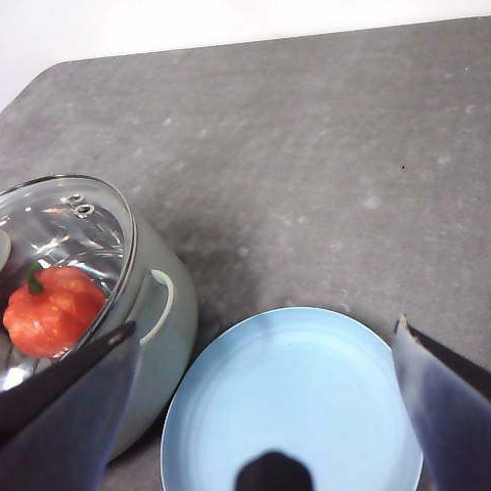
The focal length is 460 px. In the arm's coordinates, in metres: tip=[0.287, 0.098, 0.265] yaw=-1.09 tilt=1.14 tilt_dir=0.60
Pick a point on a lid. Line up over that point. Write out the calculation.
Lid: pixel (65, 235)
Where the gripper would land: below the picture
Gap right in the picture ~ -0.243 m
Gap up in the picture ~ 0.244 m
Picture right, in the arm's axes = (cos(yaw), sin(yaw)) = (cos(-1.09), sin(-1.09)) = (0.462, -0.887)
Picture up, in the arm's axes = (-sin(yaw), cos(yaw)) = (0.887, 0.462)
Move = gap right * picture right + gap up * picture up = -0.243 * (0.462, -0.887) + 0.244 * (0.887, 0.462) = (0.104, 0.328) m
New position = tip + move = (0.287, 0.098) + (0.104, 0.328) = (0.391, 0.426) m
Length of the move = sqrt(0.104**2 + 0.328**2) = 0.344 m
Lined up before the move (within 0.02 m)? 0.344 >= 0.02, so no
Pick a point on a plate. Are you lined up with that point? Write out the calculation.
Plate: pixel (289, 400)
Where the gripper would land: below the picture
Gap right in the picture ~ -0.044 m
Gap up in the picture ~ 0.094 m
Picture right, in the arm's axes = (cos(yaw), sin(yaw)) = (cos(-1.09), sin(-1.09)) = (0.462, -0.887)
Picture up, in the arm's axes = (-sin(yaw), cos(yaw)) = (0.887, 0.462)
Move = gap right * picture right + gap up * picture up = -0.044 * (0.462, -0.887) + 0.094 * (0.887, 0.462) = (0.063, 0.082) m
New position = tip + move = (0.287, 0.098) + (0.063, 0.082) = (0.350, 0.180) m
Length of the move = sqrt(0.063**2 + 0.082**2) = 0.103 m
Lined up (within 0.02 m)? 0.103 >= 0.02, so no
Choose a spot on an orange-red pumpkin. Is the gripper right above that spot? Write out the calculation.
Orange-red pumpkin: pixel (52, 308)
Where the gripper would land: below the picture
Gap right in the picture ~ -0.226 m
Gap up in the picture ~ 0.155 m
Picture right, in the arm's axes = (cos(yaw), sin(yaw)) = (cos(-1.09), sin(-1.09)) = (0.462, -0.887)
Picture up, in the arm's axes = (-sin(yaw), cos(yaw)) = (0.887, 0.462)
Move = gap right * picture right + gap up * picture up = -0.226 * (0.462, -0.887) + 0.155 * (0.887, 0.462) = (0.033, 0.272) m
New position = tip + move = (0.287, 0.098) + (0.033, 0.272) = (0.320, 0.370) m
Length of the move = sqrt(0.033**2 + 0.272**2) = 0.274 m
Lined up (within 0.02 m)? 0.274 >= 0.02, so no
